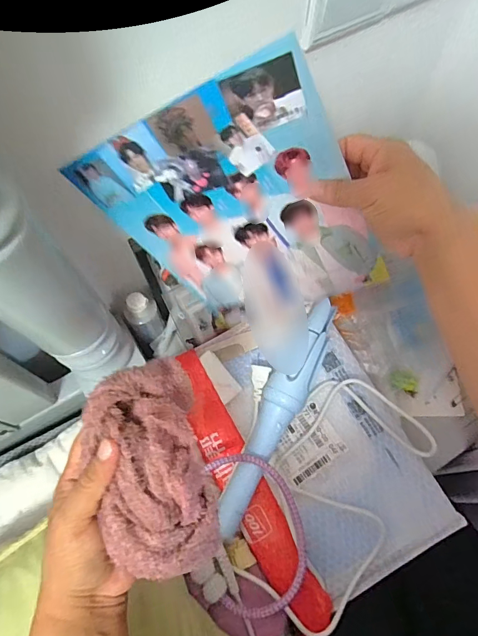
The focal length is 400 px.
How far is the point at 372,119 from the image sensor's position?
0.53 meters

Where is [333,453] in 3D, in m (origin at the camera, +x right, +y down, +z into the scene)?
(0.117, 0.167, 0.498)

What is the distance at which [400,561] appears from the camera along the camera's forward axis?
1.524ft

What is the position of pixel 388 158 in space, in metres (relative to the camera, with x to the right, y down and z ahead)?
(0.119, -0.127, 0.319)

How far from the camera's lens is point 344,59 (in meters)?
0.47

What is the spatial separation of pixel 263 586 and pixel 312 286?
34.1cm

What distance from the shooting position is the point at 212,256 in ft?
1.36

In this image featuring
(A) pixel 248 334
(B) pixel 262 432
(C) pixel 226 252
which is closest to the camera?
(C) pixel 226 252

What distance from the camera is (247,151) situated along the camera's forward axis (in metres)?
0.31

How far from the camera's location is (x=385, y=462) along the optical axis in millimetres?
491

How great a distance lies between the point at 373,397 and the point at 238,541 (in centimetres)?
23.9

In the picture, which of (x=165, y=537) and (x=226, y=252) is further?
(x=226, y=252)

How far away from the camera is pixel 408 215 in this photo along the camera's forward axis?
309 millimetres

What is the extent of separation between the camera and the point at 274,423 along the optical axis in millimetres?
477

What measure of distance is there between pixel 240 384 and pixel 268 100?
342mm

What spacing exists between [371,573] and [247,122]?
1.619 ft

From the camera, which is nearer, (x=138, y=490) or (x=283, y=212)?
(x=138, y=490)

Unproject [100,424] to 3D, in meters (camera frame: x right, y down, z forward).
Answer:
(-0.095, 0.073, 0.275)

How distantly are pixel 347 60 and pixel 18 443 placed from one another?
61.3cm

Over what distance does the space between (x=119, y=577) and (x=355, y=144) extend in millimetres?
376

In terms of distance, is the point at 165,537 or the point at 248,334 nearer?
the point at 165,537

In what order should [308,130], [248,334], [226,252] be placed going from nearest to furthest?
[308,130]
[226,252]
[248,334]

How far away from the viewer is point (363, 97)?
20.05 inches
